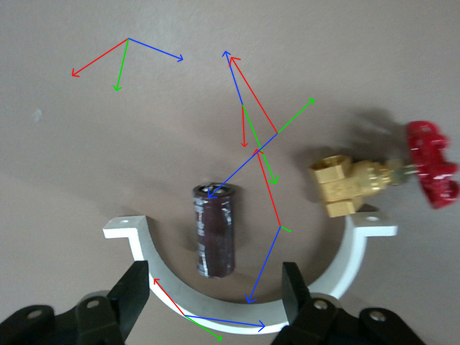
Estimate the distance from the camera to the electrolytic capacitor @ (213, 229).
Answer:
185 mm.
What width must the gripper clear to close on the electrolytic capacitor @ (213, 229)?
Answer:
25 mm.
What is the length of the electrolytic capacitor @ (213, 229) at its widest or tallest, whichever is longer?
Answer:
66 mm.
